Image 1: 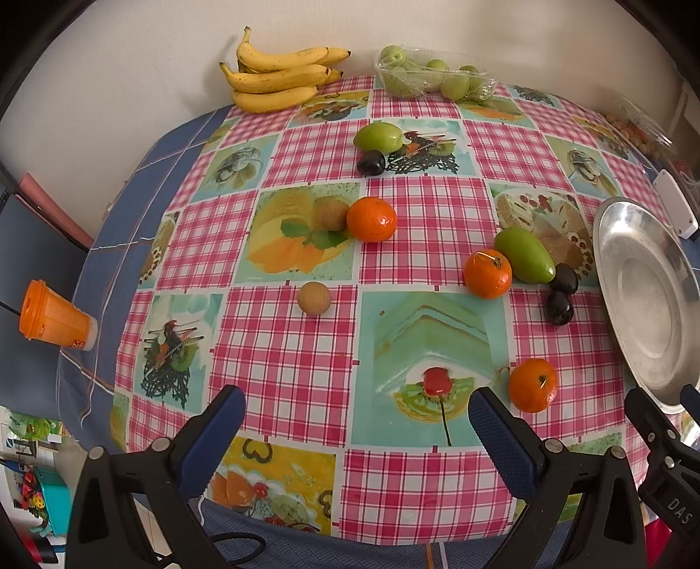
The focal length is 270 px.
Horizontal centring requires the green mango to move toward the left.
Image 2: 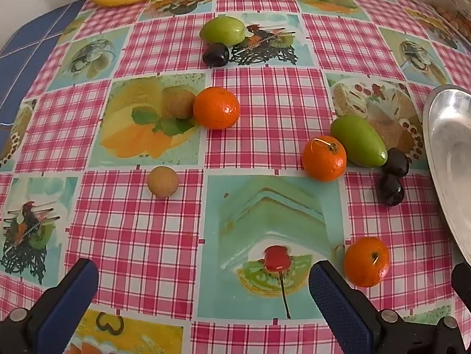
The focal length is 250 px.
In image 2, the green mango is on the right.
